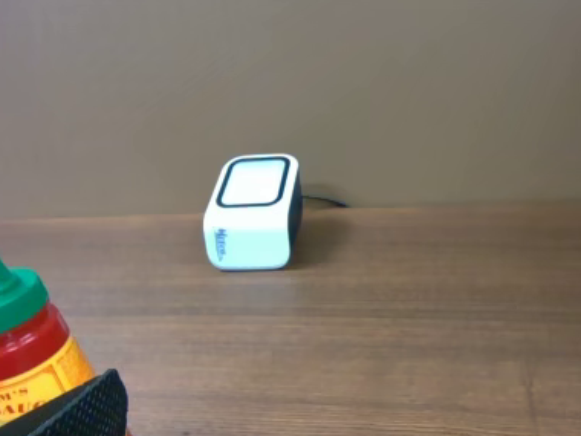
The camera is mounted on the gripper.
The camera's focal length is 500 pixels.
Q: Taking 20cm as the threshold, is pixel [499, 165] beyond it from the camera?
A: Yes.
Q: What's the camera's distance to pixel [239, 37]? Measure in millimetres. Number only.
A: 580
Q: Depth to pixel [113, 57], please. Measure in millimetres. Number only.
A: 629
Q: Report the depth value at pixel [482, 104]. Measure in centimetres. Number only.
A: 54.1
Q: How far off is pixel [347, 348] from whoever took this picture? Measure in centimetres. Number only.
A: 39.2
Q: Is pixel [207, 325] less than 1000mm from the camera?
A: Yes.
